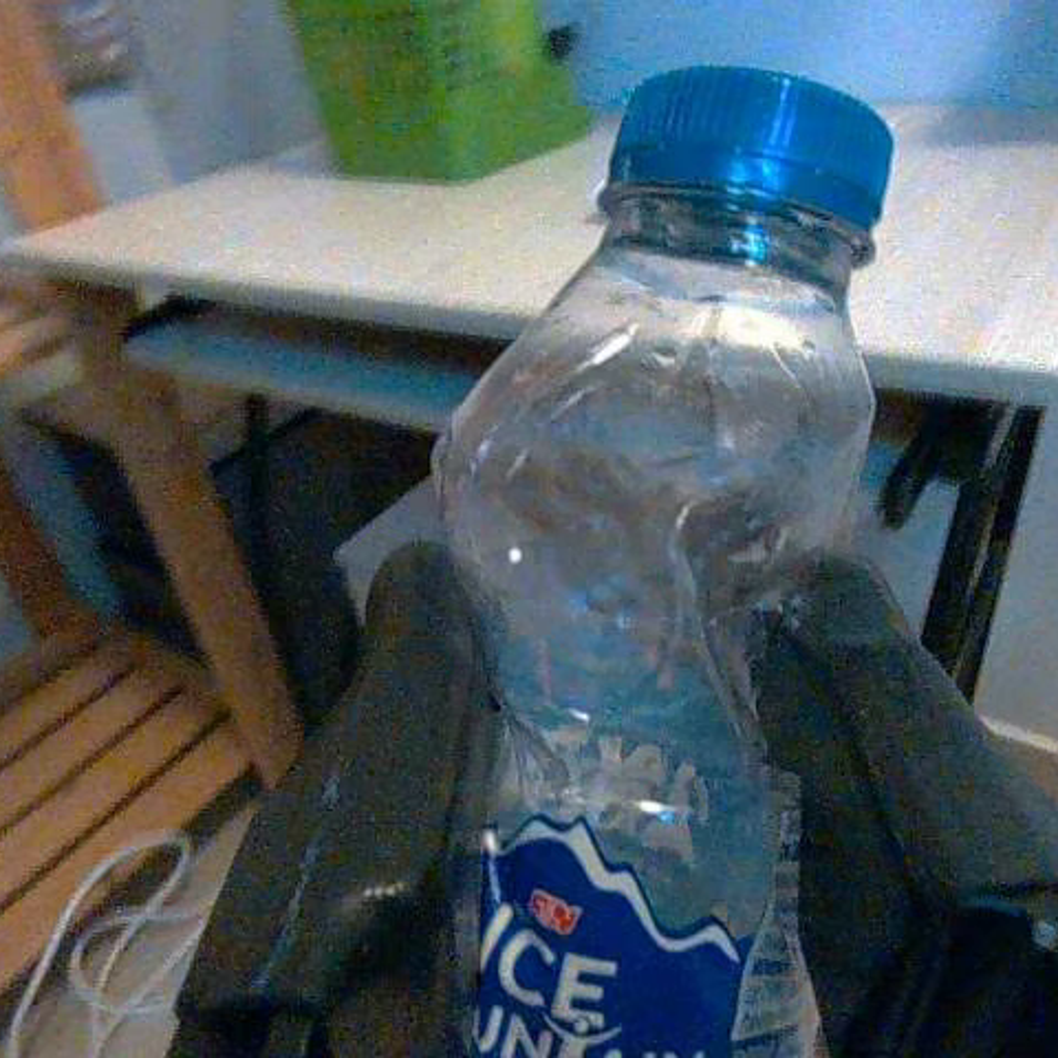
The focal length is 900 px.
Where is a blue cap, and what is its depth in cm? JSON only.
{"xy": [768, 137], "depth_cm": 7.2}
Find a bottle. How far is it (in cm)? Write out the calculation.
Pixel: (651, 461)
Opposite edges: (450, 546), (793, 579)
Size in the image = sqrt((793 - 450)^2 + (579 - 546)^2) = 345 px
Actual size: about 3.3 cm
Depth = focal length * actual size / size in the image = 900 * 3.3 / 345 = 8.6 cm
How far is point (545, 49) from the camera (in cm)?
64.1
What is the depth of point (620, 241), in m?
0.085
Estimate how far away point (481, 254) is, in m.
0.469
